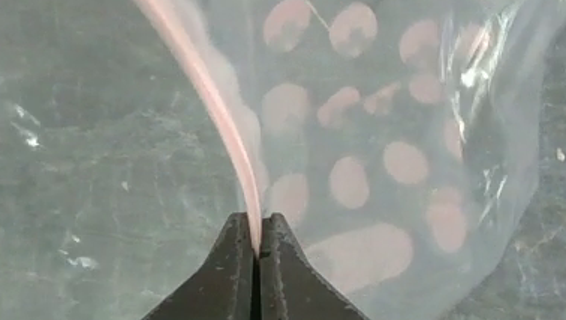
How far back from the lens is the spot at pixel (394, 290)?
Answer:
44.8 cm
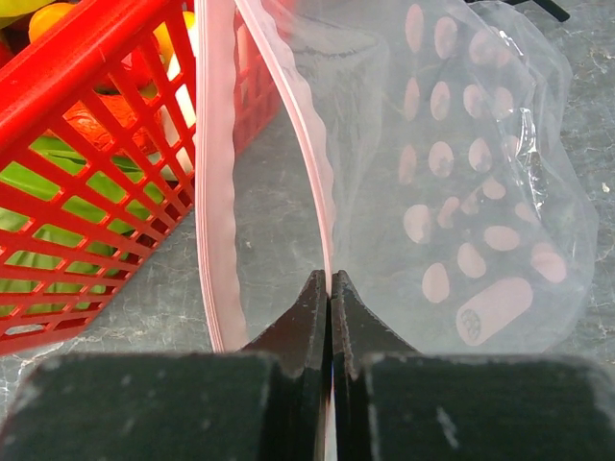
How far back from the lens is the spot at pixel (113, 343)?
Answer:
33.1 cm
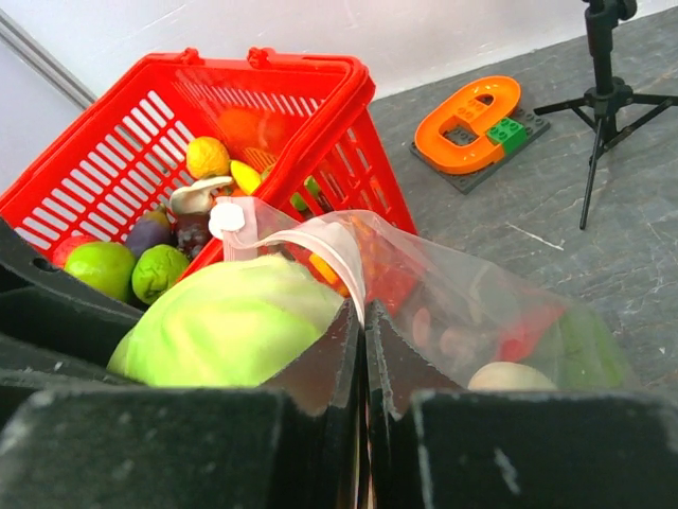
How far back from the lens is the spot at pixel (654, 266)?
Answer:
36.9 cm
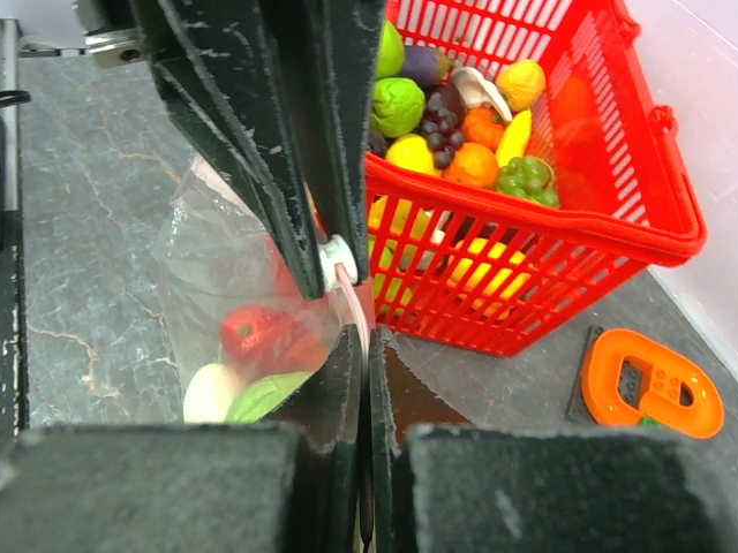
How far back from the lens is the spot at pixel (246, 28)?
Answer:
10.2 cm
